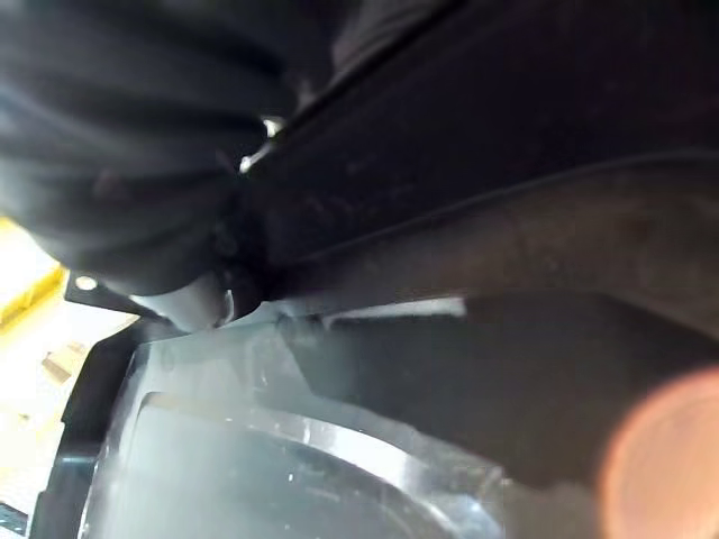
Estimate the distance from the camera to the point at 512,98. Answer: Approximately 2.4 inches.
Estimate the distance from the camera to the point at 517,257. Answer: The depth is 2.8 inches.
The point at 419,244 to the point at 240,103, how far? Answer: About 1.9 inches, straight-line.
